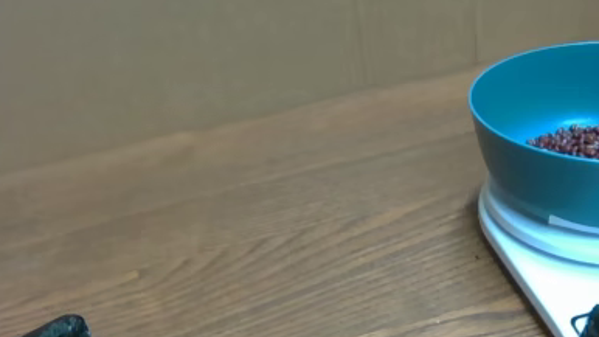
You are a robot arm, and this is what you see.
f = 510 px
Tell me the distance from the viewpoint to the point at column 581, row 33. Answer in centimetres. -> approximately 63.1 centimetres
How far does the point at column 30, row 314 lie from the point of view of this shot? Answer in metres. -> approximately 0.391 metres
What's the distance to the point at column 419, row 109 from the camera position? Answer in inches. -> approximately 21.8 inches
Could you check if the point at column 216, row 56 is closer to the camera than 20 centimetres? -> nope
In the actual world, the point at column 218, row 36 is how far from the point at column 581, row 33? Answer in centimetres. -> approximately 46.6 centimetres
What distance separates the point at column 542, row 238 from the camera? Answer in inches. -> approximately 11.4 inches
